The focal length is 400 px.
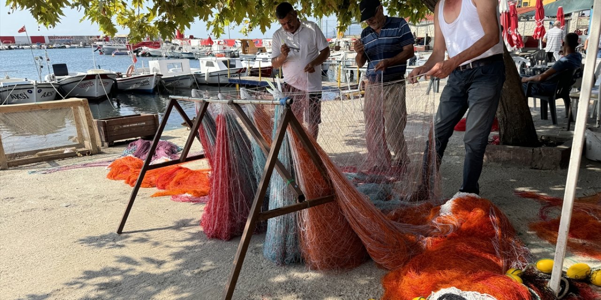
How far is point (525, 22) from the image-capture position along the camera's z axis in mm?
35906

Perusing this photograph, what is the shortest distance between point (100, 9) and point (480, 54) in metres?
3.68

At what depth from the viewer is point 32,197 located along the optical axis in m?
5.28

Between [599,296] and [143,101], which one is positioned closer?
[599,296]

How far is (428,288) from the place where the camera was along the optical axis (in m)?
2.38

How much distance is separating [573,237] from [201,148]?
233 inches

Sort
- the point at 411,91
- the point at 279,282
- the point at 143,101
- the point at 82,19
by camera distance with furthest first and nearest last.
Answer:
the point at 143,101 > the point at 82,19 > the point at 411,91 > the point at 279,282

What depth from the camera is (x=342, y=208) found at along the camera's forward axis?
2.91m

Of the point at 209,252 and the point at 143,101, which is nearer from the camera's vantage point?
the point at 209,252

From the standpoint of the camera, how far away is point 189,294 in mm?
2828

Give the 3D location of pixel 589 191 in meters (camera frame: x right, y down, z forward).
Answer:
(2.95, 0.42, 4.13)

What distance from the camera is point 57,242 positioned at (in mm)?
3865

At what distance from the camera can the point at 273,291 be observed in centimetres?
278

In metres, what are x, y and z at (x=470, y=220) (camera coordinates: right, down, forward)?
(1.27, 0.52, 3.02)

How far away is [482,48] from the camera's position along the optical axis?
3096 mm

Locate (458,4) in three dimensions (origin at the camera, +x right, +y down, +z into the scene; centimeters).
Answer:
(128, -118, 328)

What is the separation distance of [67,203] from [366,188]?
367 centimetres

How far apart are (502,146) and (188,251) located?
3968mm

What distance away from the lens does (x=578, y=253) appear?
2.92 meters

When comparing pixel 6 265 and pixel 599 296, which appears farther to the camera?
pixel 6 265

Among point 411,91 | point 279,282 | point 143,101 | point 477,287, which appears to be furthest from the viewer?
point 143,101

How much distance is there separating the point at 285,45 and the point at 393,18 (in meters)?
1.28

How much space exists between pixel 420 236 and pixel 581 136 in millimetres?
1368
